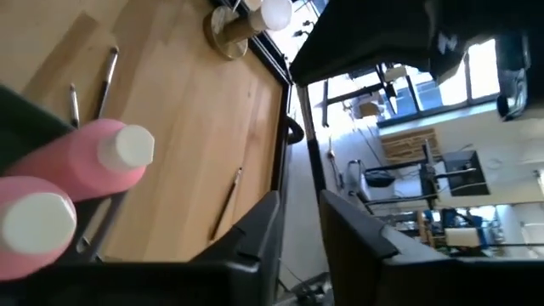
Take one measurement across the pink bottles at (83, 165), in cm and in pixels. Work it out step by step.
Physical size ≈ 4.4 cm
Opposite edges: (69, 133), (98, 197)
Size in the image = √((98 - 69)² + (197 - 133)²) = 70 px
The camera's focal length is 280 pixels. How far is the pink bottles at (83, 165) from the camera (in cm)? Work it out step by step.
Distance from the camera = focal length · physical size / size in the image = 280 · 4.4 / 70 = 17.6 cm
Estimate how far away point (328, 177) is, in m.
3.042
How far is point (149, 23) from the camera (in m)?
0.394
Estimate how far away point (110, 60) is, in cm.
33.5
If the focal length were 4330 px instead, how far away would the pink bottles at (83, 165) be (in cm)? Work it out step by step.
Distance from the camera = focal length · physical size / size in the image = 4330 · 4.4 / 70 = 272.2 cm
